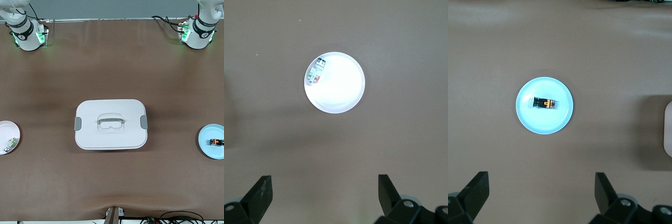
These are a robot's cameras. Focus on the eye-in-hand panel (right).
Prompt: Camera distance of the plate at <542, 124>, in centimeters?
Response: Close to 60.0 cm.

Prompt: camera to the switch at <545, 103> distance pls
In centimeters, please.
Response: The depth is 56.9 cm.

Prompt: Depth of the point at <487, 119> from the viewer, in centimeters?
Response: Close to 59.8 cm.

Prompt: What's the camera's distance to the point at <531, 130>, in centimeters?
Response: It's 58.6 cm away.

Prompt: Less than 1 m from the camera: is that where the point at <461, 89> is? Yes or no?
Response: Yes

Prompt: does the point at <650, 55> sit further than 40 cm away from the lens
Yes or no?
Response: Yes

